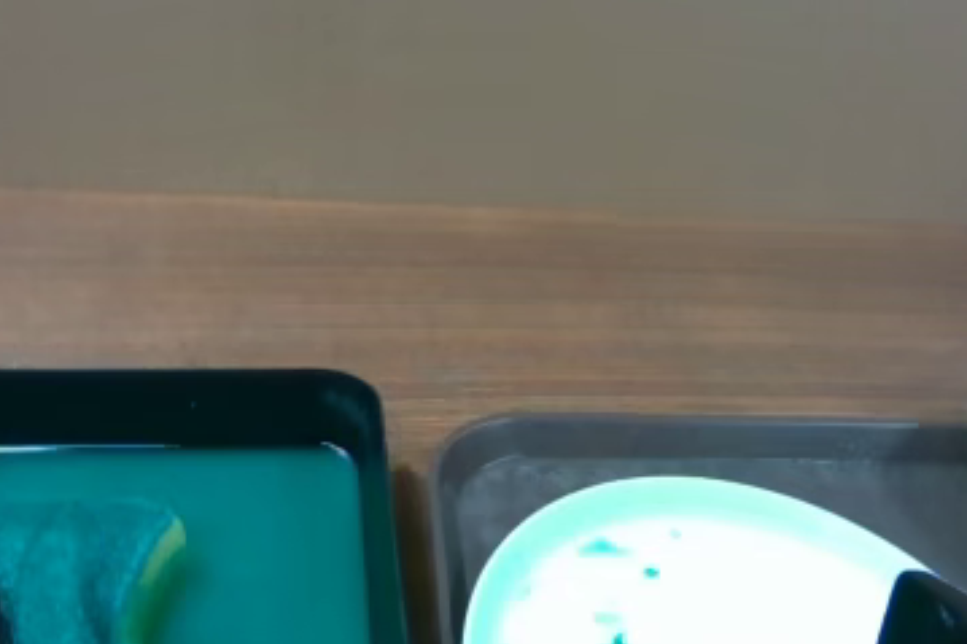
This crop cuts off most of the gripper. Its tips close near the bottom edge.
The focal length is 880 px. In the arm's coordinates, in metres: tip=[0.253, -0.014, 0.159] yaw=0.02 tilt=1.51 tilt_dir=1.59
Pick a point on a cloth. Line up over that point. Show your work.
Cloth: at (68, 607)
Where the gripper would land: below the picture
Offset right in the picture ≈ -0.101 m
Offset up in the picture ≈ 0.113 m
Picture right, in the arm's axes = (cos(yaw), sin(yaw)) = (cos(0.02), sin(0.02)) = (1.000, 0.020)
Picture up, in the arm's axes = (-sin(yaw), cos(yaw)) = (-0.020, 1.000)
Move = offset right × picture right + offset up × picture up = -0.101 × (1.000, 0.020) + 0.113 × (-0.020, 1.000) = (-0.103, 0.111) m
Target = tip + move = (0.253, -0.014) + (-0.103, 0.111) = (0.150, 0.097) m
Distance to move = √((-0.103)² + 0.111²) = 0.151 m
Lined up before moving (within 0.02 m)? 0.151 ≥ 0.02, so no
